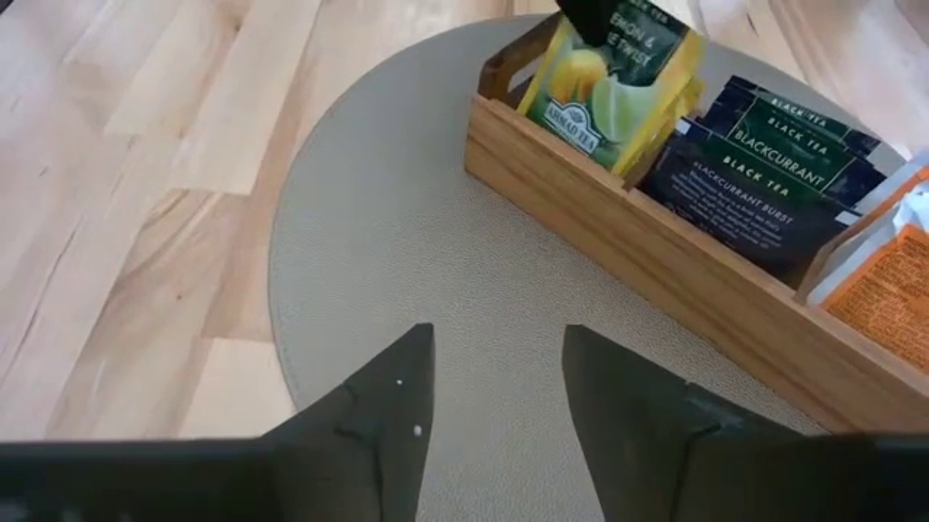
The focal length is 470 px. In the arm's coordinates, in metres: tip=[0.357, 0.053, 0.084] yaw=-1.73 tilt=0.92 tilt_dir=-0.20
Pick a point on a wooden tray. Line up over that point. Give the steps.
Wooden tray: pixel (844, 379)
Spot straight below the gripper: (472, 436)
Gap right in the image ≈ 0.140 m
Gap up in the image ≈ 0.016 m
Image right, in the arm's axes = (cos(yaw), sin(yaw)) = (cos(-1.73), sin(-1.73)) = (-0.159, -0.987)
Image up, in the arm's axes = (-sin(yaw), cos(yaw)) = (0.987, -0.159)
Move = gap right × image right + gap up × image up = 0.140 × (-0.159, -0.987) + 0.016 × (0.987, -0.159) = (-0.006, -0.141) m
Goal = tip + move = (0.357, 0.053) + (-0.006, -0.141) = (0.351, -0.088) m
Length of the move = √((-0.006)² + (-0.141)²) = 0.141 m
Lined up already (within 0.02 m)? 0.141 ≥ 0.02, so no
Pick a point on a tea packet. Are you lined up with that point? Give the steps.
Tea packet: pixel (781, 138)
Spot straight below the gripper: (472, 436)
Gap right in the image ≈ 0.119 m
Gap up in the image ≈ 0.101 m
Image right, in the arm's axes = (cos(yaw), sin(yaw)) = (cos(-1.73), sin(-1.73)) = (-0.159, -0.987)
Image up, in the arm's axes = (-sin(yaw), cos(yaw)) = (0.987, -0.159)
Move = gap right × image right + gap up × image up = 0.119 × (-0.159, -0.987) + 0.101 × (0.987, -0.159) = (0.081, -0.134) m
Goal = tip + move = (0.357, 0.053) + (0.081, -0.134) = (0.438, -0.081) m
Length of the move = √(0.081² + (-0.134)²) = 0.157 m
Lined up (within 0.02 m)? 0.157 ≥ 0.02, so no
